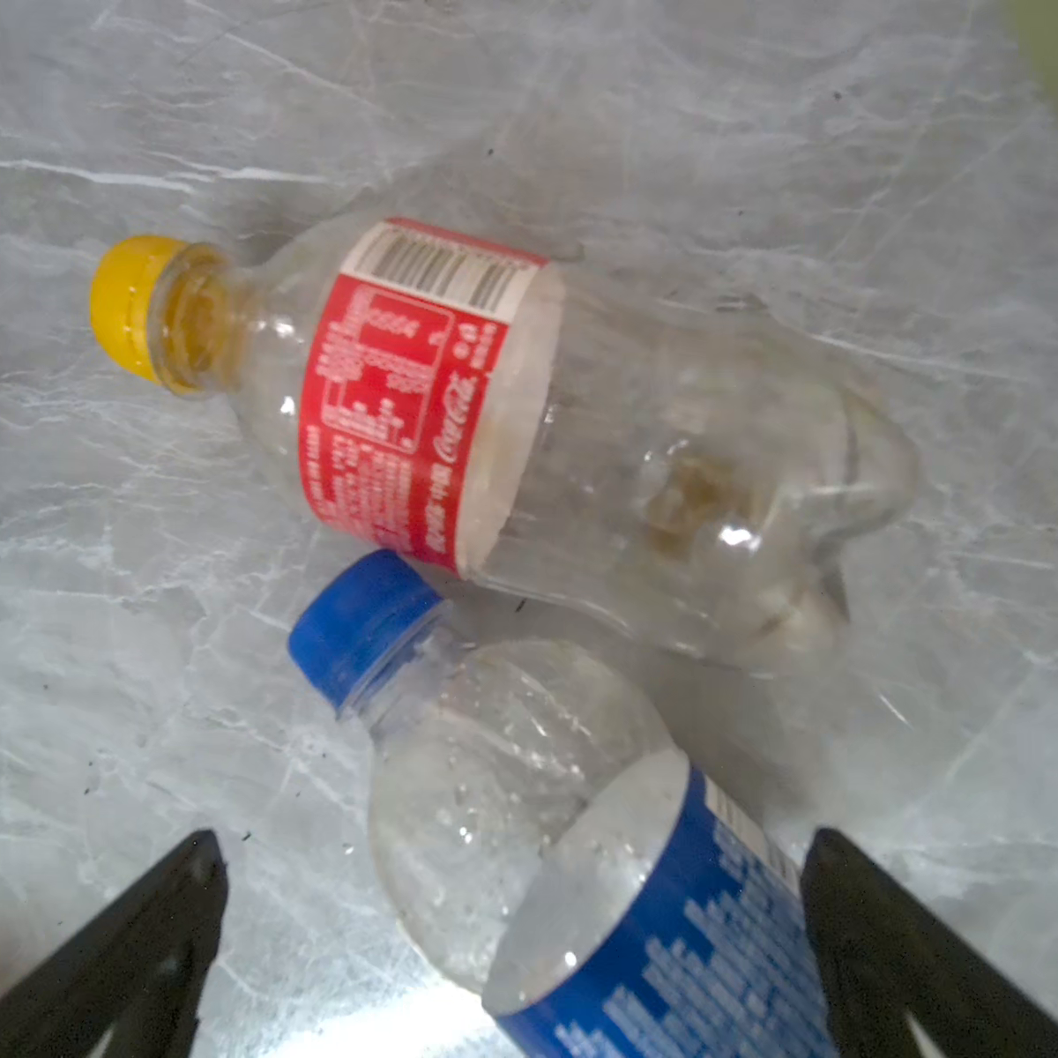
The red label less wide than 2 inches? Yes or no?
yes
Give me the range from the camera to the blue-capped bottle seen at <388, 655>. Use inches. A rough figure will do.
4
